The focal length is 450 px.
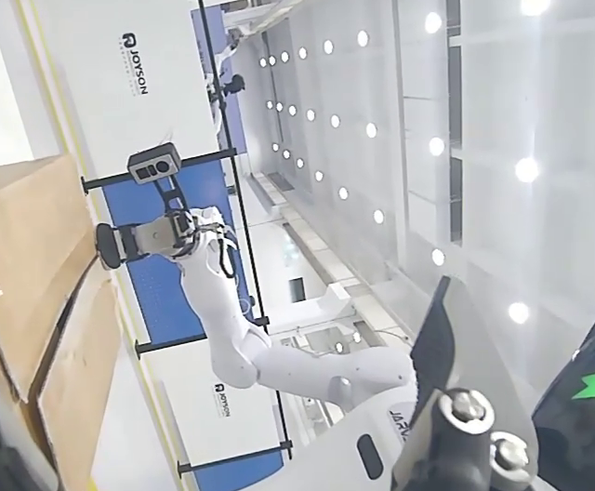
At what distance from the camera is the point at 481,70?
570.1 cm

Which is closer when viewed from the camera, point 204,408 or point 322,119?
point 204,408

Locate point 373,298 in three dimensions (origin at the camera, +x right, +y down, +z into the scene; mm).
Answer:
(1281, 905, 7893)

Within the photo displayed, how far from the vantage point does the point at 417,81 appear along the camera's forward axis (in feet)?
21.491

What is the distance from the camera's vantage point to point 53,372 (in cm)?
28.3

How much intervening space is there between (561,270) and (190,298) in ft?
18.163

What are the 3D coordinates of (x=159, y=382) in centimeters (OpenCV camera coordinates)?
(-115.6, 116.0, 360.0)

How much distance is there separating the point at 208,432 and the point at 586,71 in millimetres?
4942

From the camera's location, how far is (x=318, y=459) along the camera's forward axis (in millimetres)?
601

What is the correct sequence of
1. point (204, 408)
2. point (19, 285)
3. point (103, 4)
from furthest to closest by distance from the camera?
point (204, 408), point (103, 4), point (19, 285)

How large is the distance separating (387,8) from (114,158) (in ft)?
17.159

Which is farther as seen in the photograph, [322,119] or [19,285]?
[322,119]

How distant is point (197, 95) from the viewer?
2.967 meters

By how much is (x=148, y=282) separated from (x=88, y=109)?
131.8 centimetres

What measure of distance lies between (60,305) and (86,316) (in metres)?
0.058

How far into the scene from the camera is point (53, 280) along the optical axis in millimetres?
332

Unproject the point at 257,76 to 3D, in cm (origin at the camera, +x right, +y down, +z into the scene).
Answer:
(-74.4, -310.3, 828.6)

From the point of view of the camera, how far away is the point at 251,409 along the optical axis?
151.07 inches

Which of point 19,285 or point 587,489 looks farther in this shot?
point 587,489

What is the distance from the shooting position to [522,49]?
518.6 cm

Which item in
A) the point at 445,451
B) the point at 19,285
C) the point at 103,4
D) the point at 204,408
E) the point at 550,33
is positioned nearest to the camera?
the point at 445,451

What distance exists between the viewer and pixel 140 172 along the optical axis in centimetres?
57.7

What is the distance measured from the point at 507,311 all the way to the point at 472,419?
6.635 meters
